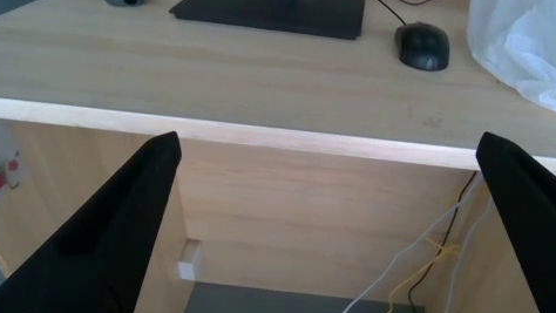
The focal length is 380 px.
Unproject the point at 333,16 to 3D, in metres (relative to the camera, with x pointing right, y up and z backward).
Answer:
(0.067, 0.169, -0.463)

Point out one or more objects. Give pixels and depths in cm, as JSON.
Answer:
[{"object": "bag", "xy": [550, 35], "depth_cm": 33.5}, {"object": "counter", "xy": [398, 109], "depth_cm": 31.5}]

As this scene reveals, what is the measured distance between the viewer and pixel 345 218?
95.6 centimetres

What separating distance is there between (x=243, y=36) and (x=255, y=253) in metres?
0.79

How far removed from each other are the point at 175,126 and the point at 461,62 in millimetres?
295

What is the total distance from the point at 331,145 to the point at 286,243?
798 mm

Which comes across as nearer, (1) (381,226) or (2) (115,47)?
(2) (115,47)

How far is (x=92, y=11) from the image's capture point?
45.9 cm

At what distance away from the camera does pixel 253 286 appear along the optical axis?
3.889ft

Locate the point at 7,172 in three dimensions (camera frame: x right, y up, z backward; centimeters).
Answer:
(-31.3, -1.9, -46.7)

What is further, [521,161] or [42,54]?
[42,54]

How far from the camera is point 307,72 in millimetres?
362

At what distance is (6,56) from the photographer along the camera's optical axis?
0.37 metres

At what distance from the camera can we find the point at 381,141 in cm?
28.1

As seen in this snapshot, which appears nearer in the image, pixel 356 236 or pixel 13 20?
pixel 13 20

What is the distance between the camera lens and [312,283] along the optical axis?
1141 millimetres

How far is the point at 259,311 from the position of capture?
1113mm

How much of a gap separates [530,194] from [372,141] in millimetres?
187
